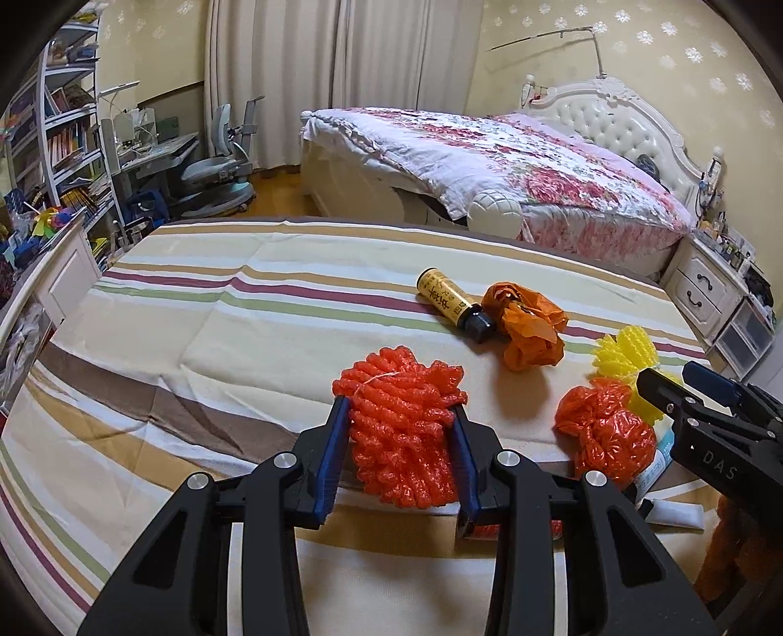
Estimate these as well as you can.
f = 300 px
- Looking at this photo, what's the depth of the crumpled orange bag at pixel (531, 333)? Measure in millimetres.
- 158mm
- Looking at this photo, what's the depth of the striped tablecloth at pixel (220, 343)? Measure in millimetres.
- 191mm
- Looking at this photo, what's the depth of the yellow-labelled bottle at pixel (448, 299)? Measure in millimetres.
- 218mm
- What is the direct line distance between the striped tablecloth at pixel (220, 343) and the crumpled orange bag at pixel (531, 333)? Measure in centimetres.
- 20.6cm
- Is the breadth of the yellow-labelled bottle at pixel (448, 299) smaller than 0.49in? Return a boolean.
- False
